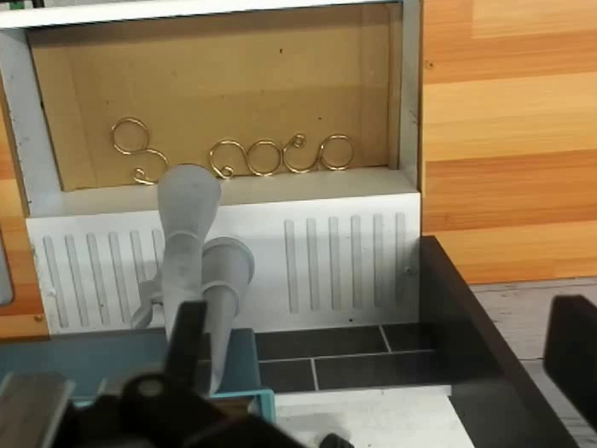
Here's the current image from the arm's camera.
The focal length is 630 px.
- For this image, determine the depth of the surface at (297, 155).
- 621 millimeters
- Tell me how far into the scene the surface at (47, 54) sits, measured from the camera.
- 577 millimeters
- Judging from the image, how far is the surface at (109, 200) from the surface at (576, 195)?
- 404 millimeters
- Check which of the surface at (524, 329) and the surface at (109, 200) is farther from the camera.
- The surface at (109, 200)
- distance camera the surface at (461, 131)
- 502 millimeters
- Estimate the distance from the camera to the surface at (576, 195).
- 515 millimeters
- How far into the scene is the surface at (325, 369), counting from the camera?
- 503 millimeters
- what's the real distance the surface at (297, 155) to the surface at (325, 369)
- 220 millimeters
